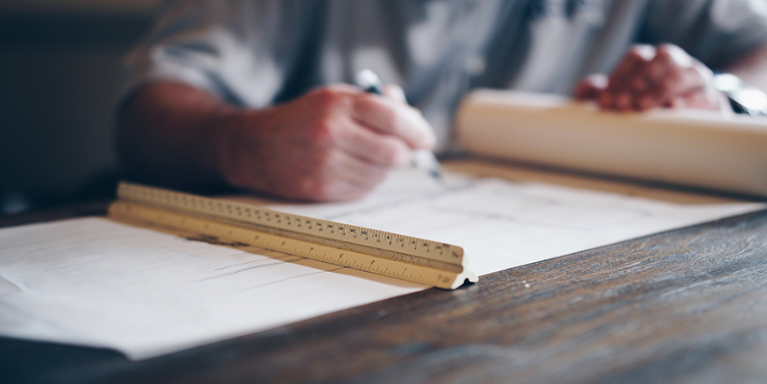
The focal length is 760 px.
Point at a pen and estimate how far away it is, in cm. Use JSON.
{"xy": [418, 155], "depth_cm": 60.8}
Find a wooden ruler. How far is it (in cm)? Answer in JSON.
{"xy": [296, 236], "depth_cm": 42.4}
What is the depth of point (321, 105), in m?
0.511
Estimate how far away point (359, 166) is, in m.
0.517
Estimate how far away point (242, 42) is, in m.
0.677
